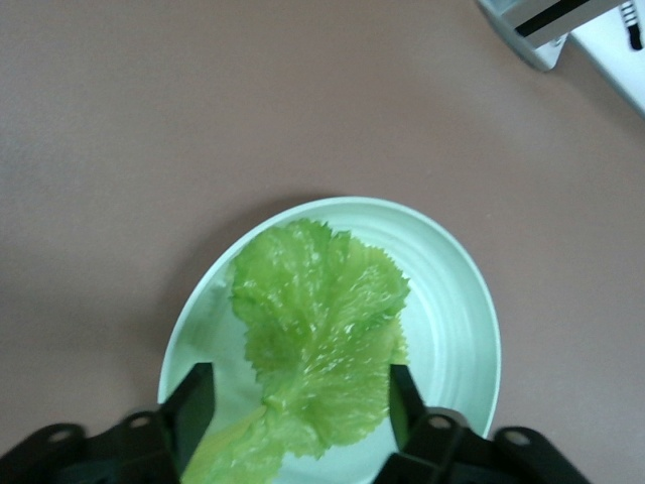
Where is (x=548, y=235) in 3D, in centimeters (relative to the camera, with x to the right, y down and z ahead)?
(16.7, -0.8, 29.1)

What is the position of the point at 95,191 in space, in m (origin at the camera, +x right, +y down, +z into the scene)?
(-0.109, -0.026, 0.183)

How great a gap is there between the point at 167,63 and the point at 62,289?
4.76 inches

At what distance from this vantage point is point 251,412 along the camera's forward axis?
0.617 ft

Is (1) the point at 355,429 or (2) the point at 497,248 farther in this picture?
(2) the point at 497,248

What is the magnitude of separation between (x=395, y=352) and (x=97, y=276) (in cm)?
15.9

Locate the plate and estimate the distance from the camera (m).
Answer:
(454,323), 0.242 m

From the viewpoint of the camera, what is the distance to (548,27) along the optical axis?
10.02 inches

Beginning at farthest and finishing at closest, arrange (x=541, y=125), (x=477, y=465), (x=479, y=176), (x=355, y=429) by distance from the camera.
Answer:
(x=541, y=125)
(x=479, y=176)
(x=355, y=429)
(x=477, y=465)

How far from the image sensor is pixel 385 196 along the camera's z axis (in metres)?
0.24

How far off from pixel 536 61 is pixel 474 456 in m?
0.28

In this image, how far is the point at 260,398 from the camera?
0.650 feet

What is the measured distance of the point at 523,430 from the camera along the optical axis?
0.11 meters

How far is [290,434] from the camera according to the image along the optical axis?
19.5 centimetres

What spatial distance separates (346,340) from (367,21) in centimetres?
18.8

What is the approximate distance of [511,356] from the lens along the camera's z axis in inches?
10.97

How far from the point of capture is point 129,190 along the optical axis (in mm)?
189

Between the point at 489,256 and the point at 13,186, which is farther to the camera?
the point at 489,256

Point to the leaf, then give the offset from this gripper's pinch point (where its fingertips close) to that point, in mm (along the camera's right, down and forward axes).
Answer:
[317,323], offset (6, -23, 35)
